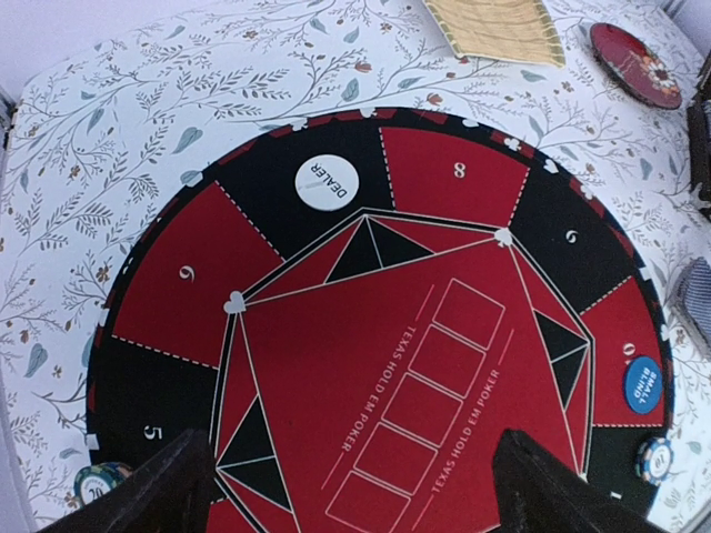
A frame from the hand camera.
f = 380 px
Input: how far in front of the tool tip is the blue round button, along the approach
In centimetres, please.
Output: 11
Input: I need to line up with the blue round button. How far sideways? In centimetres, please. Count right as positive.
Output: 24
